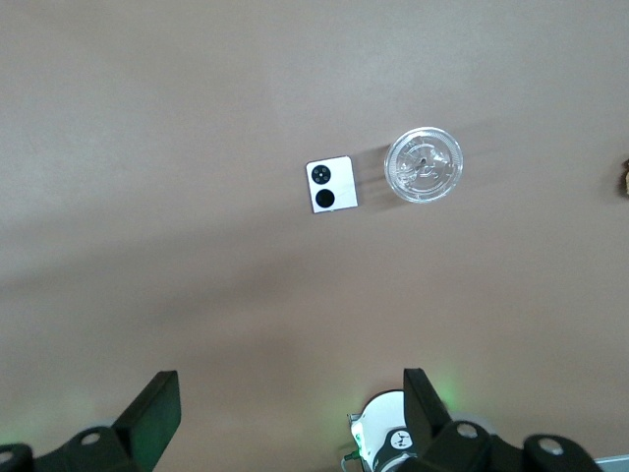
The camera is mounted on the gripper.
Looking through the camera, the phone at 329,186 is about 64 cm away.
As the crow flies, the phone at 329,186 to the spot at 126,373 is 55 cm.
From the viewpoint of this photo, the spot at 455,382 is 73 cm away.
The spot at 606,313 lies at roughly 68 cm from the camera.
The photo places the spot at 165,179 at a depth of 65 cm.
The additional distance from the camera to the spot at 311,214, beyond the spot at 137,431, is 54 cm.
